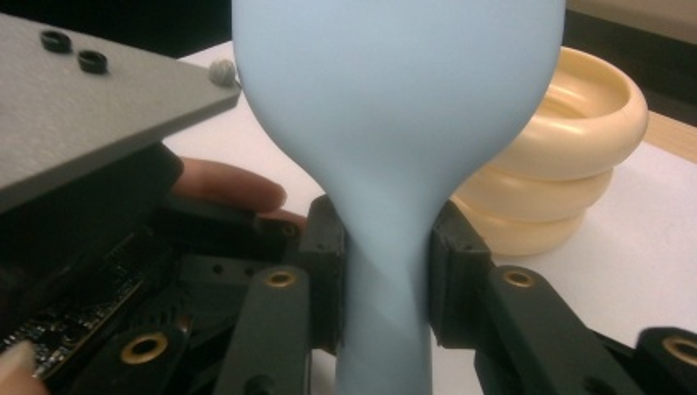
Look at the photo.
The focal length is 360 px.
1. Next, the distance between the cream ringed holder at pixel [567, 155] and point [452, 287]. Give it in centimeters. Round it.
roughly 13 cm
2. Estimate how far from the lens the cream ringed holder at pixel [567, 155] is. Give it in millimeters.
Somewhere near 166 mm.
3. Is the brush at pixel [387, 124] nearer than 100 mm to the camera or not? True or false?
True
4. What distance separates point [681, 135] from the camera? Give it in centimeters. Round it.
That's 35 cm.
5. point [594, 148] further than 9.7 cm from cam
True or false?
True
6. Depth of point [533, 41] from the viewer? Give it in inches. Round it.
Somewhere near 3 in.
